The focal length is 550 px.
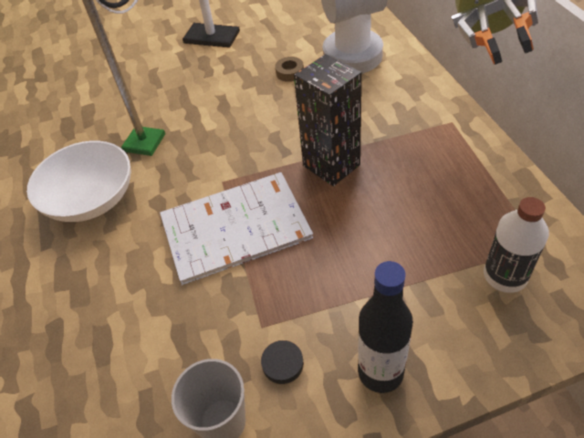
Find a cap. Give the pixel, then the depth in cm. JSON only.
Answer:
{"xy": [282, 361], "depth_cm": 72.5}

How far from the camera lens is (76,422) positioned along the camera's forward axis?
712mm

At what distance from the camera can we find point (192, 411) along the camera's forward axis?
2.190ft

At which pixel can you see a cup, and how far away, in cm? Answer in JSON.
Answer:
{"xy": [211, 399], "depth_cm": 70.0}

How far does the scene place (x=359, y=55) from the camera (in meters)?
1.10

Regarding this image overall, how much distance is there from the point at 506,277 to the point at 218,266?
411 millimetres

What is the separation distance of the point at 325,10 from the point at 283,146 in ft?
0.95

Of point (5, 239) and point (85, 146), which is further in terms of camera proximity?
point (85, 146)

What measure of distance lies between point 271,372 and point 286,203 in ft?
0.96

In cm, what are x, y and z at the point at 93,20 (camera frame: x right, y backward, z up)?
(-30.0, -83.3, 30.0)

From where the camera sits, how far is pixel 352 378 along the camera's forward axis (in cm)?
71.8

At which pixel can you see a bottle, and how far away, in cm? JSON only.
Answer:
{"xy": [516, 246], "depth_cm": 69.7}

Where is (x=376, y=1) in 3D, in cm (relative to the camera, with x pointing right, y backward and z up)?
(15.6, -101.6, 40.1)

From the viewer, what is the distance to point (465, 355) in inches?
28.50

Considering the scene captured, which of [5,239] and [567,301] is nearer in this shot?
[567,301]

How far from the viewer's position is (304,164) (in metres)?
0.96

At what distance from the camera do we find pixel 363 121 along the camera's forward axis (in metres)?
1.03

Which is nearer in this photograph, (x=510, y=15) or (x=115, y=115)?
(x=510, y=15)

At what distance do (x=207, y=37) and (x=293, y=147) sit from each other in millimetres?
398

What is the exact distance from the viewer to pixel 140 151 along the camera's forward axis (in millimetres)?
1013
